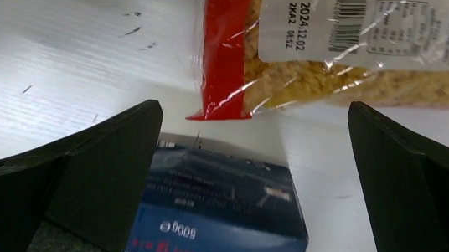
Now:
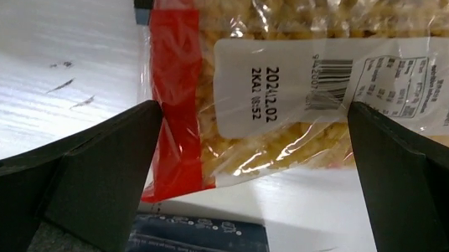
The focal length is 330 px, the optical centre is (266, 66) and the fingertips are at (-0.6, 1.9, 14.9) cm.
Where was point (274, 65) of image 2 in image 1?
[306, 1]
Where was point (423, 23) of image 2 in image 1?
out of view
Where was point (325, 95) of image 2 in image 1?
[345, 30]
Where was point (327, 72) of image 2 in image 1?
[347, 9]
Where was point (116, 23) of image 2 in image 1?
out of view
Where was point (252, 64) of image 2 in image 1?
[290, 0]
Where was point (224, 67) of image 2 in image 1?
[268, 0]
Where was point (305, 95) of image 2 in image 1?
[329, 30]
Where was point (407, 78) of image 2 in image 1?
[412, 18]
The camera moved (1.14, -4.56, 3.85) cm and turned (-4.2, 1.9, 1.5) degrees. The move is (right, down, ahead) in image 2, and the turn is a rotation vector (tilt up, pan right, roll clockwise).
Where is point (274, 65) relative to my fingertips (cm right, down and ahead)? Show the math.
In image 1: (306, 1)
Lens distortion: small
Without the rotation = (306, 1) rotated by (4.2, -1.9, -1.5) degrees = (293, -25)
Parallax in y = -25 - 65 = -90 px
Pixels from centre = -25 - 66 = -91 px
Depth = (focal length * move down - pixels from centre * move ahead) / parallax = (330 * (-4.56) - (-91) * 3.85) / (-90) = (-1504.8 - (-350.35)) / (-90) = -1154.45 / (-90) = 12.8 cm
Right of the camera = (x - centre x) * depth / focal length = (274 - 266) * 12.8 / 330 = 0.3 cm
Down from the camera = (y - centre y) * depth / focal length = (65 - 66) * 12.8 / 330 = 0.0 cm
Offset = (right, down, depth) - fingertips = (0.3, 0.0, 12.8) - (-0.6, 1.9, 14.9) = (0.9, -1.9, -2.1) cm
If I closed now, would that point be between the fingertips? no
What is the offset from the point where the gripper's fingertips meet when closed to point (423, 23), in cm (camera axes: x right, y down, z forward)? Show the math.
In image 1: out of view, so can't triangulate
Depth by eye ~ 13.1 cm
Right of the camera = (x - centre x) * depth / focal length = (423 - 266) * 13.1 / 330 = 6.2 cm
Down from the camera = (y - centre y) * depth / focal length = (23 - 66) * 13.1 / 330 = -1.7 cm
Offset = (right, down, depth) - fingertips = (6.2, -1.7, 13.1) - (-0.6, 1.9, 14.9) = (6.8, -3.6, -1.8) cm
If I closed now, would that point be between the fingertips? no
